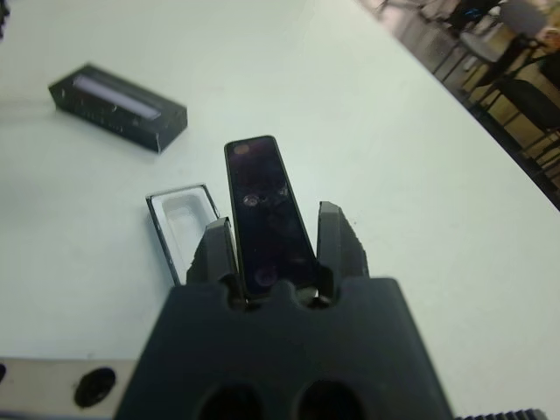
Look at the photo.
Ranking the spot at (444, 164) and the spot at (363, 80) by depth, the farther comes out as the spot at (363, 80).
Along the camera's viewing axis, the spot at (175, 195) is 21.7 cm out.
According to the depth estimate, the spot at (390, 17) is 269.9 cm from the camera.
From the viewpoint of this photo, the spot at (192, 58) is 35.4 cm away.
